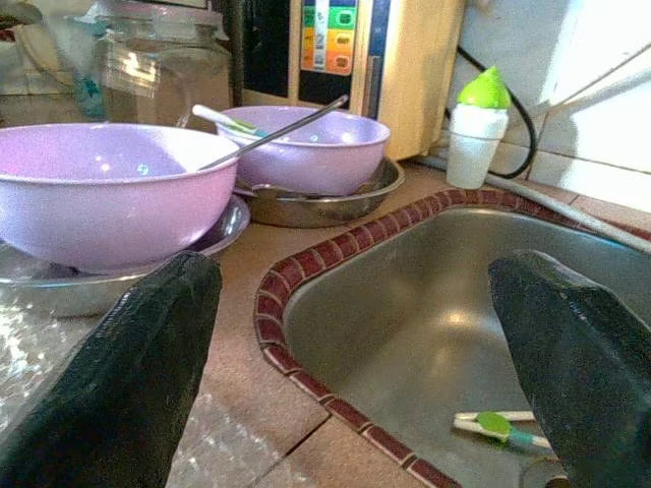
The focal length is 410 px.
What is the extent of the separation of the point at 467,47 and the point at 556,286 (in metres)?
0.468

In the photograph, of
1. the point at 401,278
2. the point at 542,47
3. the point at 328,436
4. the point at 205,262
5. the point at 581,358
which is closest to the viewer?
the point at 581,358

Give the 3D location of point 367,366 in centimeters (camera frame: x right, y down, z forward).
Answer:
(3.8, 11.2, 36.0)

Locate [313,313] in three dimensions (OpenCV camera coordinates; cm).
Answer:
(-0.7, 4.8, 26.7)

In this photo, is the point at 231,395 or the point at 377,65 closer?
the point at 231,395

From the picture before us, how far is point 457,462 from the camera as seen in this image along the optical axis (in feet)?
1.023

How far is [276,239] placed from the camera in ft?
0.921

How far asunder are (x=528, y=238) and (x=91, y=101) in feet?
1.920

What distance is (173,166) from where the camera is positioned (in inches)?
10.89

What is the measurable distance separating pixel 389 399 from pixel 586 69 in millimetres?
369

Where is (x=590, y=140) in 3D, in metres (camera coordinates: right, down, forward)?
(0.270, -0.100, 0.412)

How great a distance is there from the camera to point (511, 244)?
39.6 cm

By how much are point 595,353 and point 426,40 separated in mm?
378

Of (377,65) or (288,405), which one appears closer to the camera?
(288,405)

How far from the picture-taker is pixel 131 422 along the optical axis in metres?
0.059

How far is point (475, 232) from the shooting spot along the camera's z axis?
0.400 m

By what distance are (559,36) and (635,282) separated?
24.9 centimetres

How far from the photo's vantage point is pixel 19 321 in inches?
7.20

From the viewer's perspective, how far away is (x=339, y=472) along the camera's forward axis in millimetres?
133

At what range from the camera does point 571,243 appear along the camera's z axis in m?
0.366

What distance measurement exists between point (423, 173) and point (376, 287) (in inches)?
6.60

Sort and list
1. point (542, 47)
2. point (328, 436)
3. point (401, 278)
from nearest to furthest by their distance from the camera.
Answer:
point (328, 436)
point (401, 278)
point (542, 47)
